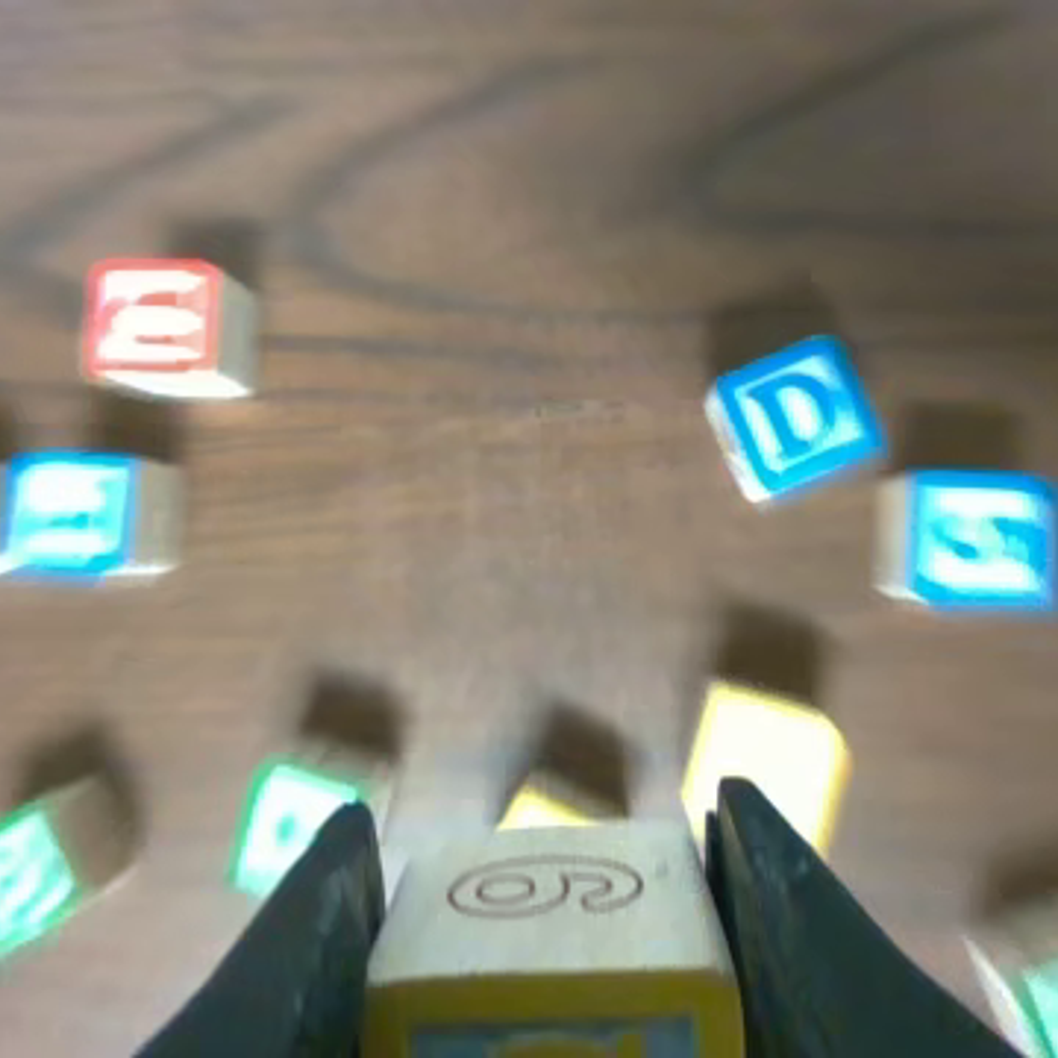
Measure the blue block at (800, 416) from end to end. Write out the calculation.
Actual span ~ 3.5 cm
Endpoints: (726, 448), (864, 389)
Span in the image = sqrt((864 - 726)**2 + (448 - 389)**2) = 150 px
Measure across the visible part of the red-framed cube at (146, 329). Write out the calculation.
Actual span ~ 4.5 cm
Endpoints: (83, 329), (257, 329)
Span in the image = 257 - 83 = 174 px
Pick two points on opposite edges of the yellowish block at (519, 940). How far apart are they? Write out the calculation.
Actual span ~ 2.7 cm
Endpoints: (377, 940), (721, 940)
Span in the image = 721 - 377 = 344 px
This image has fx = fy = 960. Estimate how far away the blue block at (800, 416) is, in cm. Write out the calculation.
Depth = focal length * actual span / span in the image = 960 * 3.5 / 150 = 22.4 cm
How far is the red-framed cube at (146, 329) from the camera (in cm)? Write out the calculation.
Depth = focal length * actual span / span in the image = 960 * 4.5 / 174 = 24.8 cm
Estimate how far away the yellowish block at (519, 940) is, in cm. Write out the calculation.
Depth = focal length * actual span / span in the image = 960 * 2.7 / 344 = 7.5 cm
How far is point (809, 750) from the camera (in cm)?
22.1
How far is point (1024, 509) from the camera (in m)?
0.218
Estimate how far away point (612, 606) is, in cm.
25.9
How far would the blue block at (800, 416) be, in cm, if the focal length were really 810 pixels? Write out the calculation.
Depth = focal length * actual span / span in the image = 810 * 3.5 / 150 = 18.9 cm
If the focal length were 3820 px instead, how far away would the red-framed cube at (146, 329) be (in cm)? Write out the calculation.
Depth = focal length * actual span / span in the image = 3820 * 4.5 / 174 = 98.8 cm
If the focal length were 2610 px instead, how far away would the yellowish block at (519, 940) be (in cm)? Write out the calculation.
Depth = focal length * actual span / span in the image = 2610 * 2.7 / 344 = 20.5 cm
